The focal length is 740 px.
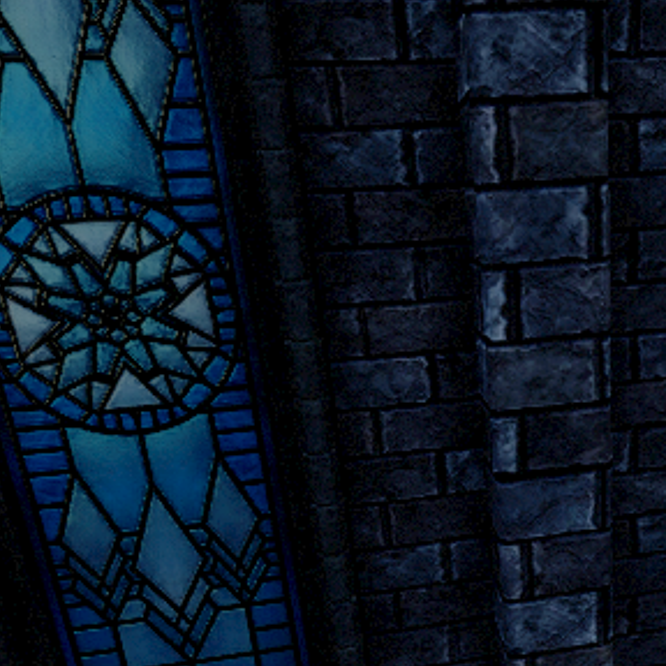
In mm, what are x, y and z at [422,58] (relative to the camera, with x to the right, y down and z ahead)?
(318, -863, 2572)

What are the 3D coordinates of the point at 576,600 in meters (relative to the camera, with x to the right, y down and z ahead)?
(0.91, 1.00, 2.55)

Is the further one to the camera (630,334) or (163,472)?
(163,472)

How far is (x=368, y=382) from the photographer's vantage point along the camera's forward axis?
273 cm

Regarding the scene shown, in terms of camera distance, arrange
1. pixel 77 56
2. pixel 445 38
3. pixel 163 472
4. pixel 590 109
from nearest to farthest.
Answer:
pixel 590 109 < pixel 445 38 < pixel 77 56 < pixel 163 472

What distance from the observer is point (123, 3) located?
2.82 meters

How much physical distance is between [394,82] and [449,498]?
4.81 ft

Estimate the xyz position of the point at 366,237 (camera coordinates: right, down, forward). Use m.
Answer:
(0.14, -0.31, 2.66)

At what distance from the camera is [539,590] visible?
2.55 metres

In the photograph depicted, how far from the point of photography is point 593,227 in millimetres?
2356

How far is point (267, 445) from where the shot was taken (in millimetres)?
3024

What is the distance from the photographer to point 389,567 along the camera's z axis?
2836 mm

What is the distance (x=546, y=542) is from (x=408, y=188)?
133 cm

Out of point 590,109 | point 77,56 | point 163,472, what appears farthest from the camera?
point 163,472

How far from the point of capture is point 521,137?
2.33m

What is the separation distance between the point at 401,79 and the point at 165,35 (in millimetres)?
804

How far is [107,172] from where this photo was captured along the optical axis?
2897 millimetres

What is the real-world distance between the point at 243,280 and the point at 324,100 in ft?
2.34

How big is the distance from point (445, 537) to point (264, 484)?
0.76 m

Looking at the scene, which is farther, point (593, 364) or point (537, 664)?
point (537, 664)

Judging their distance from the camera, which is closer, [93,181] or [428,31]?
[428,31]

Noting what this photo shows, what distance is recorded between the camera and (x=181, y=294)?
2.95m

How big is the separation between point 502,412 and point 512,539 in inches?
18.9
